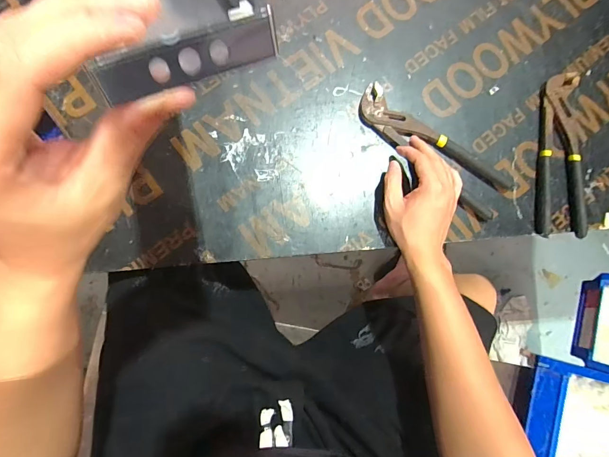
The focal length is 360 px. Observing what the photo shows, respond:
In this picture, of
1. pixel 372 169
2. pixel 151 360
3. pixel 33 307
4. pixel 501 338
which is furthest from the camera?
pixel 501 338

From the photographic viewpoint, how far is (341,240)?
0.49m

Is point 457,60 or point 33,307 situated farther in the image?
point 457,60

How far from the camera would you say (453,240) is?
0.50m

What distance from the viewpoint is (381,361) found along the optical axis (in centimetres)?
50.6

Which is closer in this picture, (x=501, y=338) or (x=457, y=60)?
(x=457, y=60)

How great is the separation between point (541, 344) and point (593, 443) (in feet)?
2.26

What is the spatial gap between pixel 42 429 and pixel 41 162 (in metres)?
0.23

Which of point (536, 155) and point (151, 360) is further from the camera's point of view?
point (536, 155)

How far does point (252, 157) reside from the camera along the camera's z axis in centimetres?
49.4

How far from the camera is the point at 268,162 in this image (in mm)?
495

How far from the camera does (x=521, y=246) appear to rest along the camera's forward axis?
47.97 inches

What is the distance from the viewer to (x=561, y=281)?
3.924 ft

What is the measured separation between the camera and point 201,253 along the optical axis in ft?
1.54

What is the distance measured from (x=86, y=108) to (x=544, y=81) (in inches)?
25.41

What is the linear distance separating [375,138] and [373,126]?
1.6 centimetres

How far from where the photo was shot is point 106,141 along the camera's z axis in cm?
14.9

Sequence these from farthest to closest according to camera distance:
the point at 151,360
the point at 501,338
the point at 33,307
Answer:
the point at 501,338 → the point at 151,360 → the point at 33,307

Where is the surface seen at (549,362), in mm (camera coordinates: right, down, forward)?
(371, 203, 552)

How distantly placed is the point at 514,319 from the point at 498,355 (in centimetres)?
13.0

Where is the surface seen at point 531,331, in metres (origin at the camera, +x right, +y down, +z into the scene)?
(0.741, 0.338, 1.195)

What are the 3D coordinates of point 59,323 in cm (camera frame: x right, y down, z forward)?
(-14.9, 5.8, 21.7)

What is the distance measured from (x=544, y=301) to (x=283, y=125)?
1111mm
